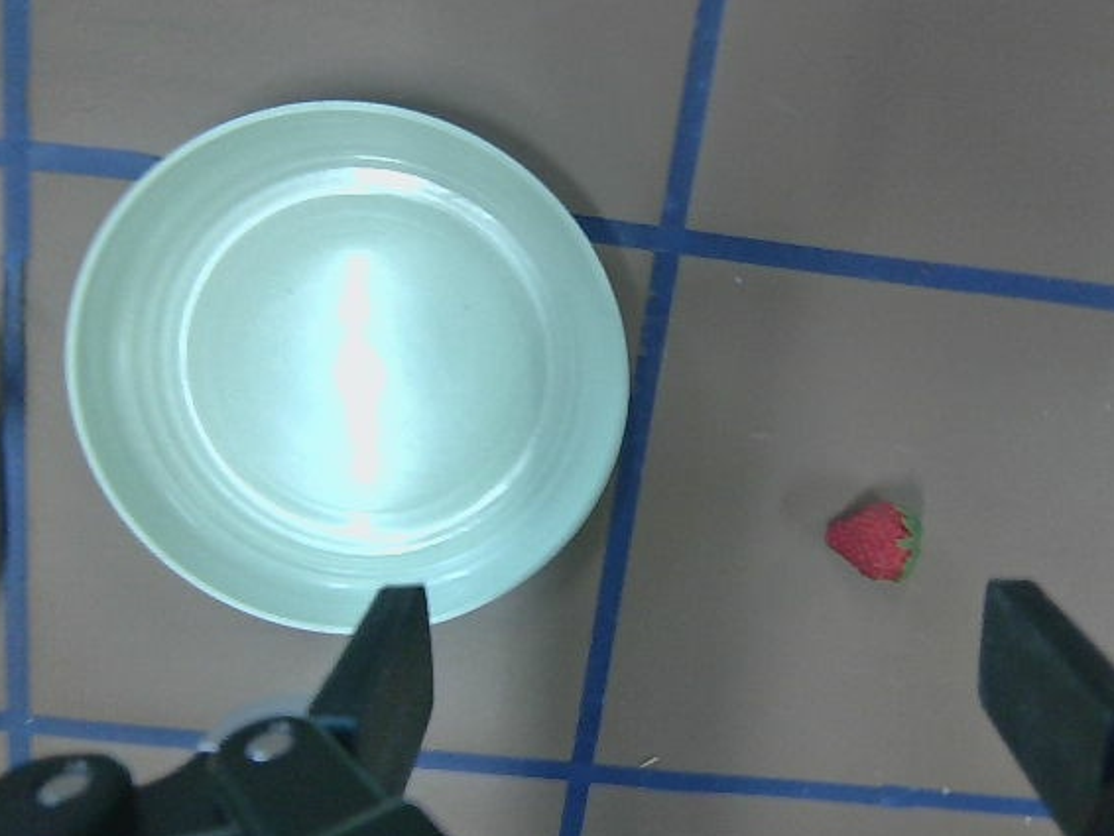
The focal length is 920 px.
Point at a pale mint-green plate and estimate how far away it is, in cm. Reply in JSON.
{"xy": [349, 380], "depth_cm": 35.0}
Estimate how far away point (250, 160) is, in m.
0.32
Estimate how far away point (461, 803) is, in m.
0.41
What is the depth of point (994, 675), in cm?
14.1
